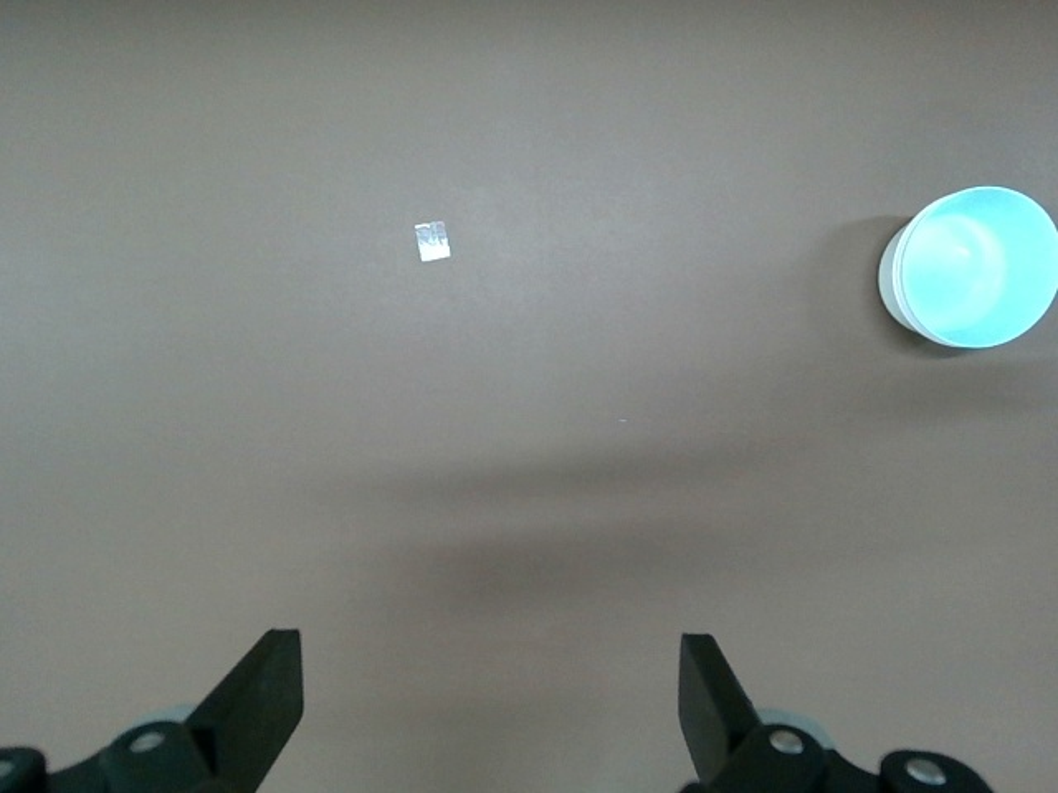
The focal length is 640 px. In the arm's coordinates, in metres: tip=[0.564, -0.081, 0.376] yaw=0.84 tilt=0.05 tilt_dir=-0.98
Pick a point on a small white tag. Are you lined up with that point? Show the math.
Small white tag: at (435, 242)
Spot straight below the gripper: (527, 416)
Error right in the picture ≈ -0.073 m
Error up in the picture ≈ 0.146 m
Picture right, in the arm's axes = (cos(yaw), sin(yaw)) = (cos(0.84), sin(0.84)) = (0.667, 0.745)
Picture up, in the arm's axes = (-sin(yaw), cos(yaw)) = (-0.745, 0.667)
Move = error right × picture right + error up × picture up = -0.073 × (0.667, 0.745) + 0.146 × (-0.745, 0.667) = (-0.157, 0.043) m
Target = tip + move = (0.564, -0.081) + (-0.157, 0.043) = (0.407, -0.038) m
Length of the move = √((-0.157)² + 0.043²) = 0.163 m
Lined up (within 0.02 m)? 0.163 ≥ 0.02, so no
